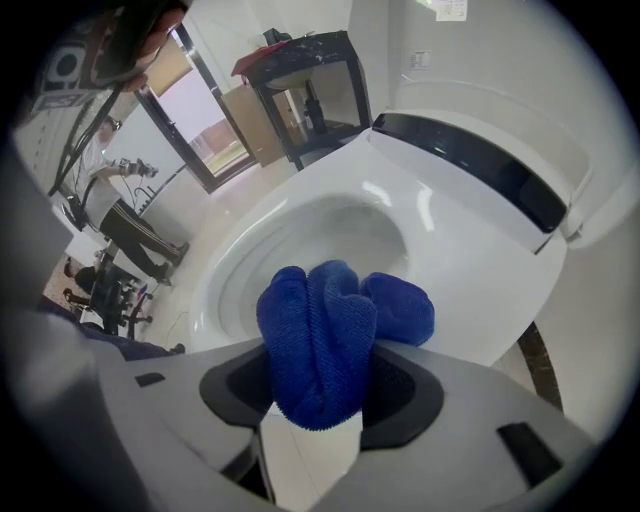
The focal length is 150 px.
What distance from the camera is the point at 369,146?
249 mm

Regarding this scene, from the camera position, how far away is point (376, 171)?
8.76 inches

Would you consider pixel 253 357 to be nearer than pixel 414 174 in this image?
Yes

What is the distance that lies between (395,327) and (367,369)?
0.035 metres

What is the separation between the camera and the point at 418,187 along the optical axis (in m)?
0.180

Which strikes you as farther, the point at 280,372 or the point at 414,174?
the point at 414,174

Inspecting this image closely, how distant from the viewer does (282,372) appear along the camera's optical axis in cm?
7.7

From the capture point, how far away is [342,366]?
0.252ft

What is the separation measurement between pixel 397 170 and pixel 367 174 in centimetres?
4.9

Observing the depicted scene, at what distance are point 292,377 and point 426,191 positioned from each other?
246 millimetres

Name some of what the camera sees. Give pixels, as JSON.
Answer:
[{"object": "bowl", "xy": [320, 241]}]

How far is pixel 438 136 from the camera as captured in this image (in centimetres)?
14.5

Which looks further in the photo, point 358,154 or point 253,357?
point 358,154

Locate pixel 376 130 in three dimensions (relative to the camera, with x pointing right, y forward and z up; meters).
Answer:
(0.110, 0.239, 0.250)

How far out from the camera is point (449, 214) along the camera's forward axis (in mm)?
147

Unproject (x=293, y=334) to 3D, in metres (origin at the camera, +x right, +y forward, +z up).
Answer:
(-0.016, 0.082, -0.046)

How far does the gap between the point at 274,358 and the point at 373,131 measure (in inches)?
14.98

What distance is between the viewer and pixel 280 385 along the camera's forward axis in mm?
75
